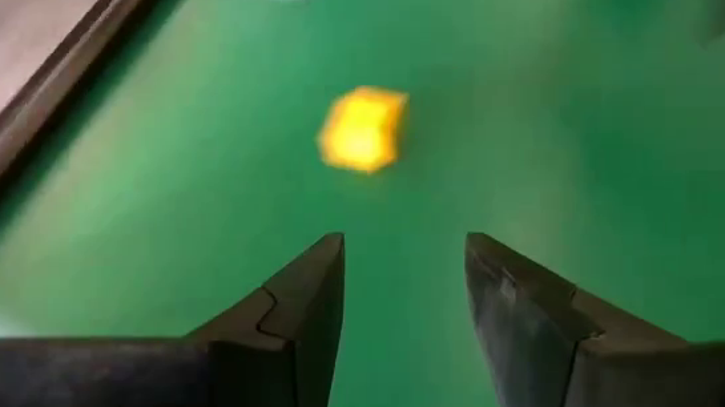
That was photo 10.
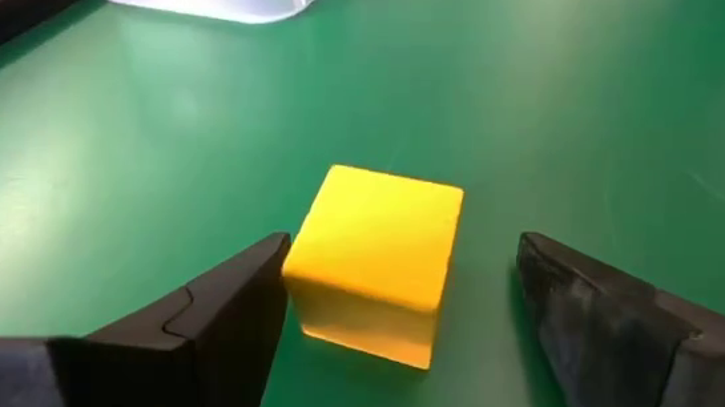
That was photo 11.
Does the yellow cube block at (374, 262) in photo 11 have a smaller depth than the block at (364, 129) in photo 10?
yes

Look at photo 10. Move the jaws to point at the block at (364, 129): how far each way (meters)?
left: 0.014 m; up: 0.001 m

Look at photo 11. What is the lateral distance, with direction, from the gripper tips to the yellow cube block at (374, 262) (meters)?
left: 0.009 m

